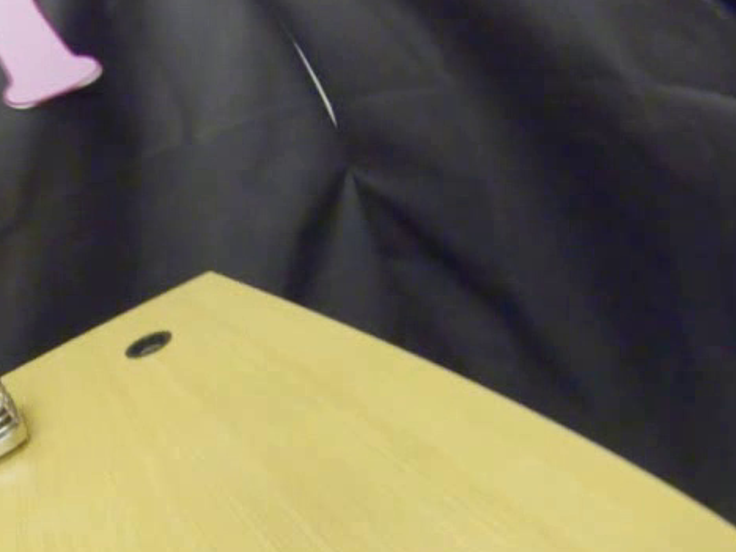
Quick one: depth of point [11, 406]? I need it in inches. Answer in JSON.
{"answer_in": 14.1}
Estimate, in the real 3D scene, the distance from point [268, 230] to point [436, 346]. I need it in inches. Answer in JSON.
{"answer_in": 16.2}
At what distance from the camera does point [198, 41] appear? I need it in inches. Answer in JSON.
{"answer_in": 31.8}
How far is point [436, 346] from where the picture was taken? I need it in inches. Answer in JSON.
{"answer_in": 39.7}
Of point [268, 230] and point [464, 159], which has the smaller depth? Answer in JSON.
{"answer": "point [464, 159]"}
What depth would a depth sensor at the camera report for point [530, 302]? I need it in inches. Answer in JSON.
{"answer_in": 31.4}
